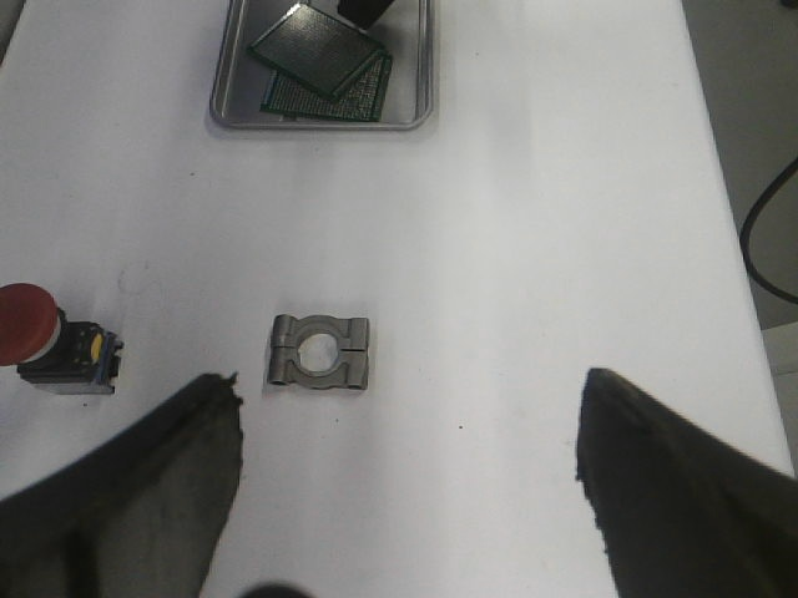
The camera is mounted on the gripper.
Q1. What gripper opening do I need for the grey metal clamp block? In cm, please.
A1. around 5.1 cm

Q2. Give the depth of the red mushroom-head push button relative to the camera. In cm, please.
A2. around 28.2 cm

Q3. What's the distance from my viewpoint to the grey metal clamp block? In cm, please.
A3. around 33.8 cm

